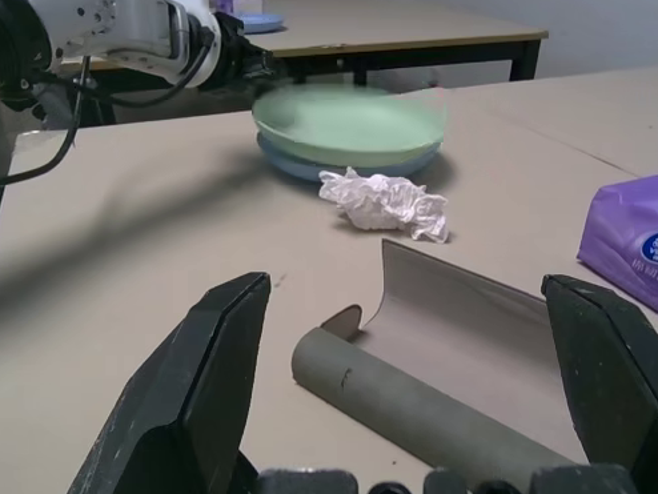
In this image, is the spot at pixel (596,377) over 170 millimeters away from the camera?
no
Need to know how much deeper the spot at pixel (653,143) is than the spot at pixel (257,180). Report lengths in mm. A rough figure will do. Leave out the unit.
115
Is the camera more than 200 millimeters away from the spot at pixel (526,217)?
yes
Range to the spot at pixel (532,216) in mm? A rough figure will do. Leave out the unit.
447
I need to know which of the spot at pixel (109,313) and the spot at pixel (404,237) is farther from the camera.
spot at pixel (404,237)
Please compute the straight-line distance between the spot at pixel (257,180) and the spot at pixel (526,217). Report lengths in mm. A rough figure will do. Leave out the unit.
246
